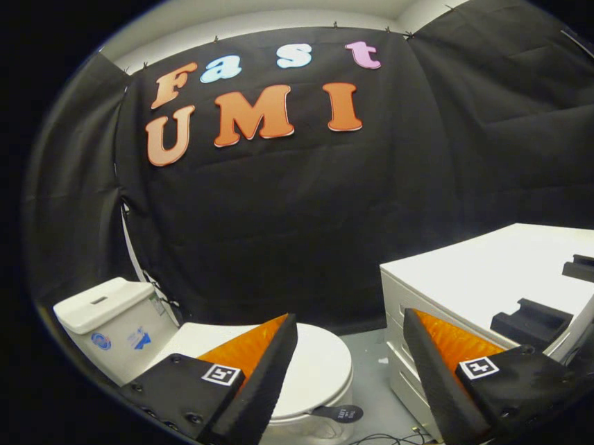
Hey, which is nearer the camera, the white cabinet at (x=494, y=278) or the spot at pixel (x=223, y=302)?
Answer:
white cabinet at (x=494, y=278)
